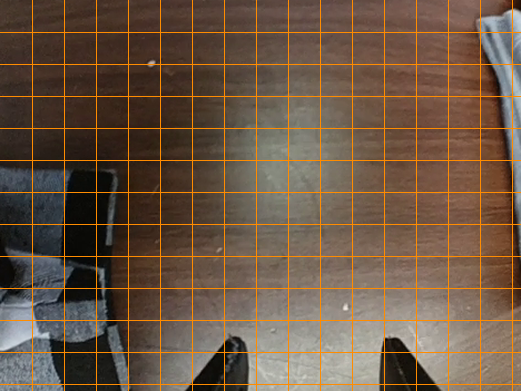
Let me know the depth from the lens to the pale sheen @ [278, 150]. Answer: About 17.5 cm.
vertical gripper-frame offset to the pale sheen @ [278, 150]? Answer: Up by 1.9 cm.
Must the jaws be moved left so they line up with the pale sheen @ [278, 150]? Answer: Yes.
